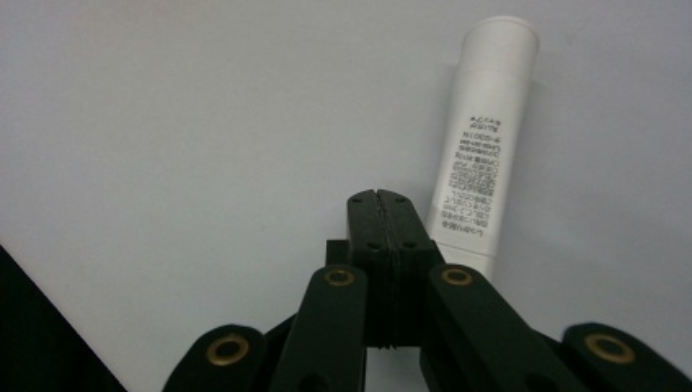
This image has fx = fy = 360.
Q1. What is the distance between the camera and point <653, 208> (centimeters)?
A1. 10.7 cm

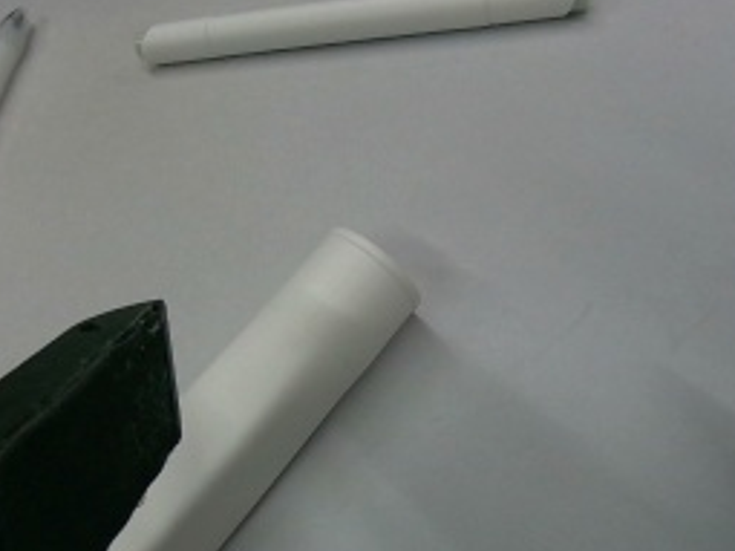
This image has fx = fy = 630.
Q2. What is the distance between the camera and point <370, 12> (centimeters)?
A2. 18.8 cm

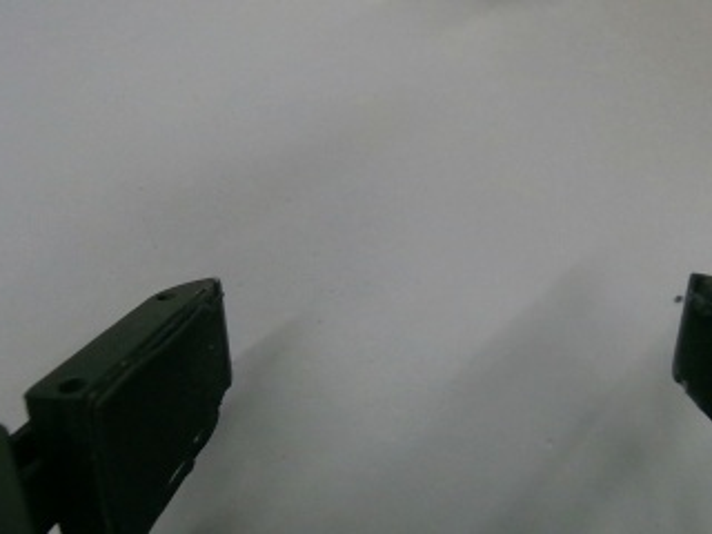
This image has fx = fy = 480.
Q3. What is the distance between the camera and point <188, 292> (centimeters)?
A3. 8.3 cm

